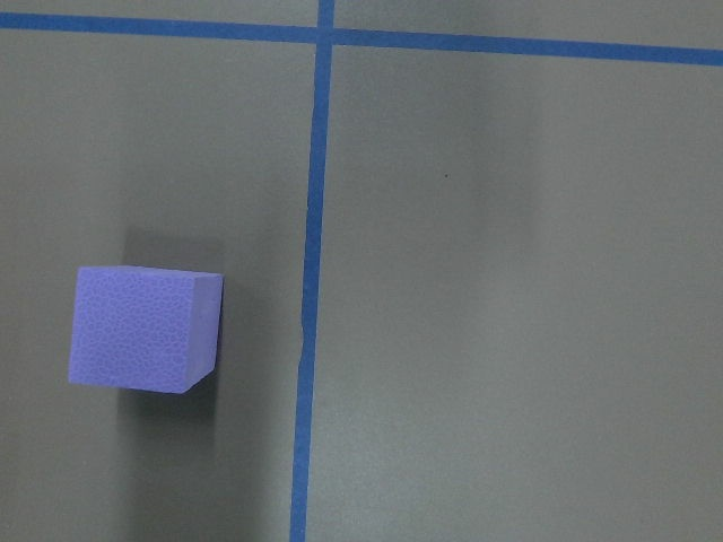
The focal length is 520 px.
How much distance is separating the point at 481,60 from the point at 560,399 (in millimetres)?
220

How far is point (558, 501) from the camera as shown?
0.331 m

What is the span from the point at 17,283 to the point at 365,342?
0.730ft

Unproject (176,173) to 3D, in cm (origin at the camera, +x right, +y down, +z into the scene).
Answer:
(-11.6, -6.0, 32.7)

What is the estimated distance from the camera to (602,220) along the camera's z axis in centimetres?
32.9

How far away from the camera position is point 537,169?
328 millimetres

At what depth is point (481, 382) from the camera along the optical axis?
33.0 cm

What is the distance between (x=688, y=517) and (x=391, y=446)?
196mm

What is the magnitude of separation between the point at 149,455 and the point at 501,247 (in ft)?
0.847

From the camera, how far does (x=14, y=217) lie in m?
0.327

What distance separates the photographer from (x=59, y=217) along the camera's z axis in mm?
327

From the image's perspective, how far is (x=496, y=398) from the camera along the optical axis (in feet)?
1.083

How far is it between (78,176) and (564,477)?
0.361m

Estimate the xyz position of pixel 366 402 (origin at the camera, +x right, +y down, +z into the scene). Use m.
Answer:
(0.003, 0.085, 0.330)

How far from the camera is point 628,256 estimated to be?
329mm

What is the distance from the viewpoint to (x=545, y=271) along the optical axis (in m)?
0.329

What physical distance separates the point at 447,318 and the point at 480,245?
0.051m

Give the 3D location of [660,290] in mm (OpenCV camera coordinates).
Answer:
(189, 14, 330)
